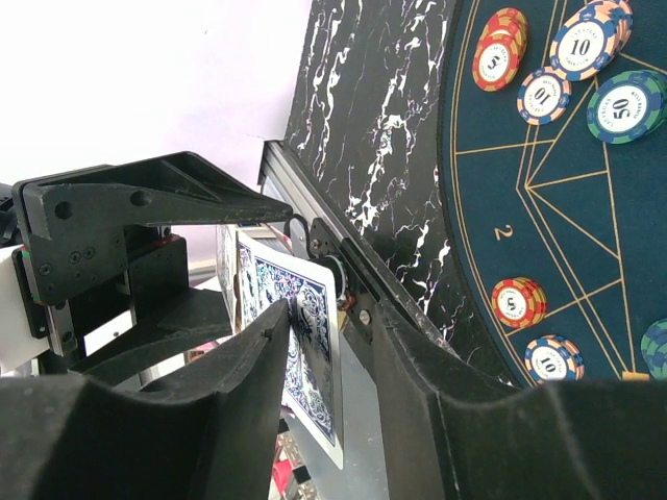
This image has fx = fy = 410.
Judging from the image, how far is the point at [514, 242] from the point at [406, 479]?
A) 0.293 m
B) 0.060 m
C) 0.102 m
D) 0.173 m
A) 0.293 m
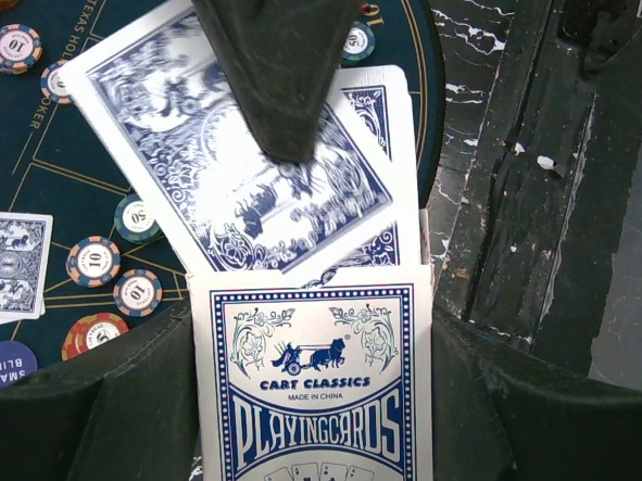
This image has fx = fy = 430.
Judging from the image, how far is the point at [429, 113] from the point at [255, 190]?
A) 0.561 m
B) 0.326 m
B) 0.326 m
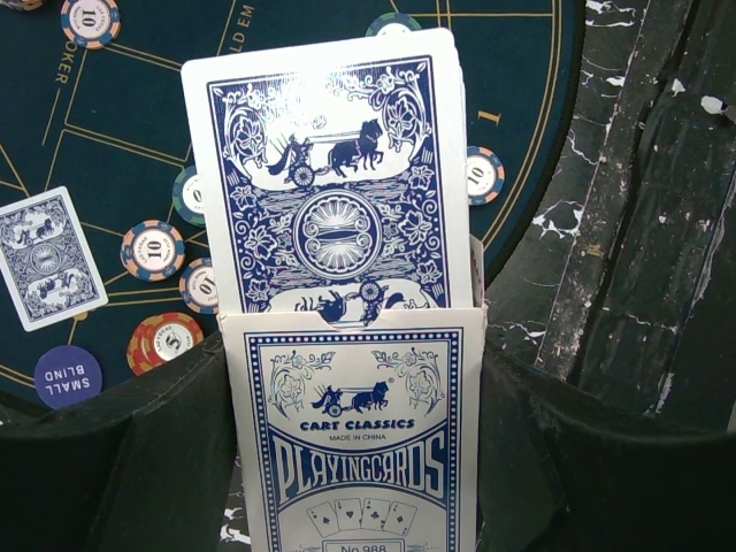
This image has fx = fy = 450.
Judging from the image, how far is the point at [553, 232] from the point at [153, 237]?
A) 0.161 m
B) 0.281 m
B) 0.281 m
